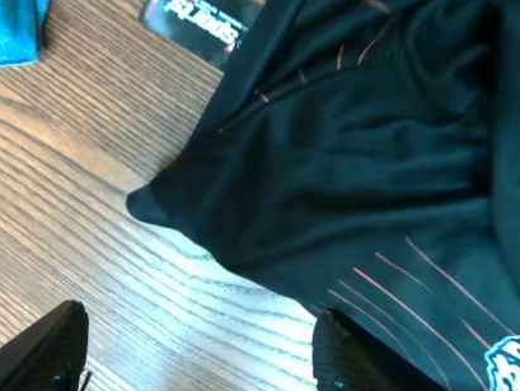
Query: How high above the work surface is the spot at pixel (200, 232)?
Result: Its height is 2.2 centimetres.
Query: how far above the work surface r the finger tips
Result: The drop is 9.5 centimetres.
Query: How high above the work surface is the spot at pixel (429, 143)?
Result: It's 0.0 centimetres up.
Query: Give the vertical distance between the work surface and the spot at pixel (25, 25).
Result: It's 1.9 centimetres up.
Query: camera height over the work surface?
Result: It's 17.1 centimetres up.
